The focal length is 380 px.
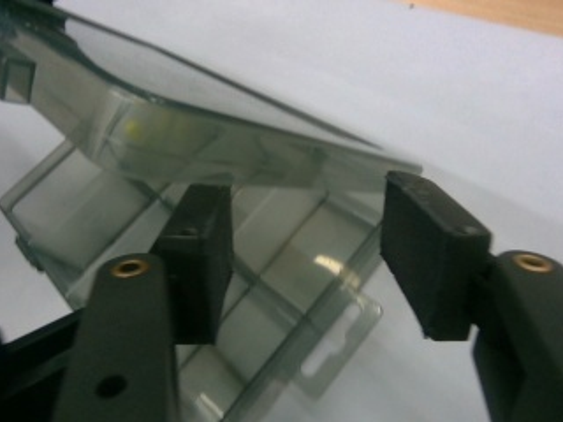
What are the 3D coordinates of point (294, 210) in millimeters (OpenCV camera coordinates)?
(7, 0, 213)

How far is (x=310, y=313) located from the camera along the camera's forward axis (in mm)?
144

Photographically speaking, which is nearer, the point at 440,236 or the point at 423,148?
the point at 440,236

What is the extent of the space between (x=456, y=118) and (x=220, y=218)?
0.589ft

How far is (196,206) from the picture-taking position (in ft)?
0.28

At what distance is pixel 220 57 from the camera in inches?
12.19

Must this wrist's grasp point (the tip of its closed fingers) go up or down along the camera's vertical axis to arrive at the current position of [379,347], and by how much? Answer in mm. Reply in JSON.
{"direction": "down", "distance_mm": 54}

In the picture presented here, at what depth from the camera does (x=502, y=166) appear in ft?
0.64

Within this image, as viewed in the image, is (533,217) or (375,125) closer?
(533,217)

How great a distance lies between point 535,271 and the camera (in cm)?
6.9

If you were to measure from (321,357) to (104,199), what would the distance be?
0.514 feet

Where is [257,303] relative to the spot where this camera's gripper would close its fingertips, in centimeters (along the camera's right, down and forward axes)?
(-2.1, 4.0, 8.1)

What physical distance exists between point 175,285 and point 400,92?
0.680 feet

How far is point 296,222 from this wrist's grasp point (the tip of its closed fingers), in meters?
0.10

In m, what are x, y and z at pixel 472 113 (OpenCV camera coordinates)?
(0.108, -0.055, 0.215)

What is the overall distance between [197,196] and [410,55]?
21.6cm

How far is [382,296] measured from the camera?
0.18 metres

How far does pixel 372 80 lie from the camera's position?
24.9 cm

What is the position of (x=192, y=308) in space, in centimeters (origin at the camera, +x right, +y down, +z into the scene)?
(-1.8, 2.0, 7.8)

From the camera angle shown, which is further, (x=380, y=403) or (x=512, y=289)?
(x=380, y=403)

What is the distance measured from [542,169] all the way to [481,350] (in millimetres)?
151

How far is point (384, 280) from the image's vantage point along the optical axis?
0.18 meters

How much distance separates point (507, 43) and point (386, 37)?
7.5cm

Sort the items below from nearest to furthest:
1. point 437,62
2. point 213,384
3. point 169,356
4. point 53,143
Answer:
point 169,356
point 213,384
point 437,62
point 53,143

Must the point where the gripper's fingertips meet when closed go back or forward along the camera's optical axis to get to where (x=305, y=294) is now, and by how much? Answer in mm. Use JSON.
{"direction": "forward", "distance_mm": 77}

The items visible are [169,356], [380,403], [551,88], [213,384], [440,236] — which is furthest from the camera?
[551,88]

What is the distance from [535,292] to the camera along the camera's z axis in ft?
0.21
